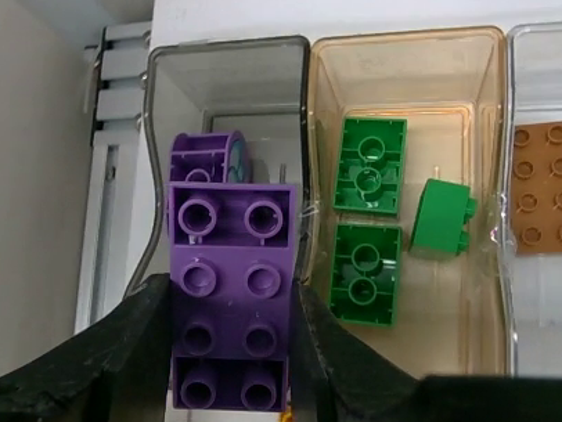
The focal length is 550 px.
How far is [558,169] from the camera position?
0.262m

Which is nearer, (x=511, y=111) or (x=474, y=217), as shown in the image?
(x=511, y=111)

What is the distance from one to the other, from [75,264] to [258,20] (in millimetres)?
194

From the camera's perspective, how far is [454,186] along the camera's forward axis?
0.810ft

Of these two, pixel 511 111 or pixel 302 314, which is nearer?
pixel 302 314

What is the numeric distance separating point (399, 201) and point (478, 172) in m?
0.041

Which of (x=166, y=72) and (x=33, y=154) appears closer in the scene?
(x=166, y=72)

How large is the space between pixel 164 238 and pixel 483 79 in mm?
169

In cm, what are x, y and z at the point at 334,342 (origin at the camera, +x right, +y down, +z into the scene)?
(1.0, 2.4, 9.9)

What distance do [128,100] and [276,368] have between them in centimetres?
26.0

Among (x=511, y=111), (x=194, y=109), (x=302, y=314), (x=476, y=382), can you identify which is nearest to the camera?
(x=476, y=382)

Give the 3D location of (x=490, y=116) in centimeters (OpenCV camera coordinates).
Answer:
(9.0, -4.0, 23.9)

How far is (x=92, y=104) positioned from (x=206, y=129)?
10.7 centimetres

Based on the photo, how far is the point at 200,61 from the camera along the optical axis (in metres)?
0.271

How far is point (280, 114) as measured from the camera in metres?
0.311

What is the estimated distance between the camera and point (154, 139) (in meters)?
0.266

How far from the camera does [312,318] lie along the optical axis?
11.3cm

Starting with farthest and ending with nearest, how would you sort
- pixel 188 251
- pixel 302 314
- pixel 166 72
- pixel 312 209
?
1. pixel 166 72
2. pixel 312 209
3. pixel 188 251
4. pixel 302 314

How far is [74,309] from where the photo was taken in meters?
0.347

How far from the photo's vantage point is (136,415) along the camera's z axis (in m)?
0.098

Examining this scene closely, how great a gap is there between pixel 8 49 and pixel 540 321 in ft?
1.036

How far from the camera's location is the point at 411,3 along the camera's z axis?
12.19 inches

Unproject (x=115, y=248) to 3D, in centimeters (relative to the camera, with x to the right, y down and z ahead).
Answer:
(-10.5, 2.4, 33.9)
